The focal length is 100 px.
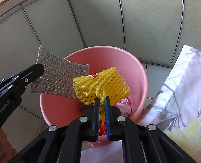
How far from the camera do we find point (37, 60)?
13.6cm

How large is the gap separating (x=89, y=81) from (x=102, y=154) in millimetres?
107

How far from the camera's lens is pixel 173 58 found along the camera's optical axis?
60.7 centimetres

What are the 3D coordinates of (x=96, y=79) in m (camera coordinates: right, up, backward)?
(-0.006, 0.003, -0.140)

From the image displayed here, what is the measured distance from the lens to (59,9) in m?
0.52

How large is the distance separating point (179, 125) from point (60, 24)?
77.3cm

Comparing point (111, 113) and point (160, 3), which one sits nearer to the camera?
point (111, 113)

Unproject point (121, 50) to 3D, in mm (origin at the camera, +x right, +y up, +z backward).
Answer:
(50, 72, -223)

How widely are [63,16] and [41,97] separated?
0.64 metres

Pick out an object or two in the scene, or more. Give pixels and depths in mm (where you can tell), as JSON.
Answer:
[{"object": "pink bucket", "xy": [133, 64], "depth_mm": 206}, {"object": "yellow foam net", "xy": [101, 85]}]

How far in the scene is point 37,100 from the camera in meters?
0.56

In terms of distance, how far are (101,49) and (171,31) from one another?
0.55 m

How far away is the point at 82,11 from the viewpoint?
0.60 metres

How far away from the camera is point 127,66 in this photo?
233mm

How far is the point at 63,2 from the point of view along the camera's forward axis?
51.4cm

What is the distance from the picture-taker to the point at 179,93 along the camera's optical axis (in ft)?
0.45

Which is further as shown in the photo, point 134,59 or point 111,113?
point 134,59

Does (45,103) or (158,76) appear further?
(158,76)
